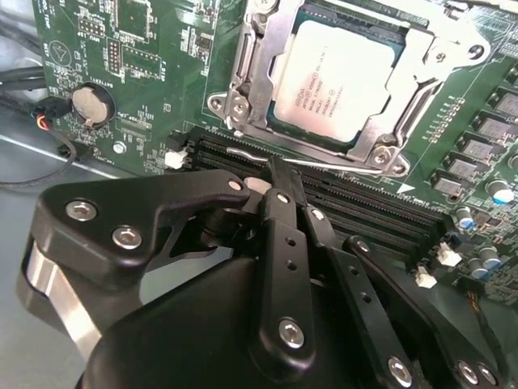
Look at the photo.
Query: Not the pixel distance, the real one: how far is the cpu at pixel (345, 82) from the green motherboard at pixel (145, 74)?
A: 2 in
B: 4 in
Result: B
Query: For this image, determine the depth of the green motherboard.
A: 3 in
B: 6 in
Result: B
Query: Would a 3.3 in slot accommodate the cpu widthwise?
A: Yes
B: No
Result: A
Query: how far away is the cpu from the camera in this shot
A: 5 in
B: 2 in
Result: A
